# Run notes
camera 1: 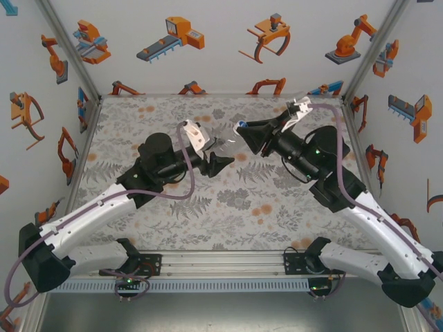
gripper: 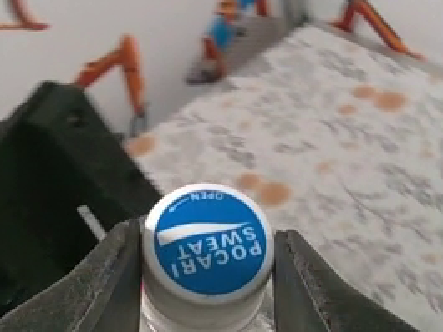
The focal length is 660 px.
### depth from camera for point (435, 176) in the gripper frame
72.3 cm

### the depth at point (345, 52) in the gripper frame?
93.3 cm

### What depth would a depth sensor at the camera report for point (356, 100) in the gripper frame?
84.9 cm

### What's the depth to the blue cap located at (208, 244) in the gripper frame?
13.8 cm

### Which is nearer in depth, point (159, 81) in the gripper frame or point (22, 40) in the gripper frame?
point (22, 40) in the gripper frame

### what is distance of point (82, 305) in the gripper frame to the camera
9.6 cm

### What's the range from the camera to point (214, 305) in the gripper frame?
13.7 cm

